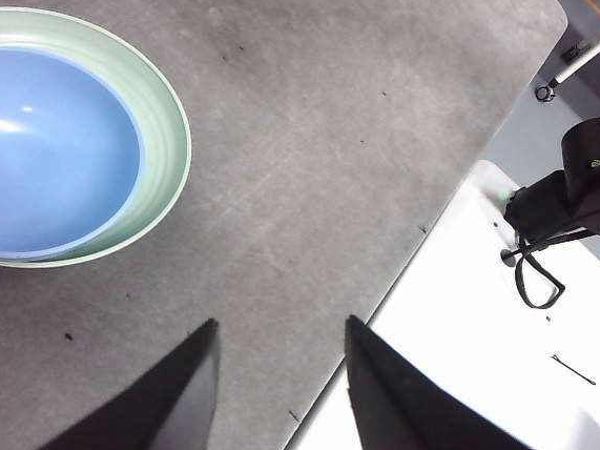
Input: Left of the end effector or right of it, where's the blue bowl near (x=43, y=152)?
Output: left
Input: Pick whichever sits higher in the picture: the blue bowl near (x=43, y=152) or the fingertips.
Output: the blue bowl near (x=43, y=152)
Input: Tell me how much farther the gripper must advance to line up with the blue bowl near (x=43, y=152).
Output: 20.4 cm
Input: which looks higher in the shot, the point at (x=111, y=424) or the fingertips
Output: the fingertips
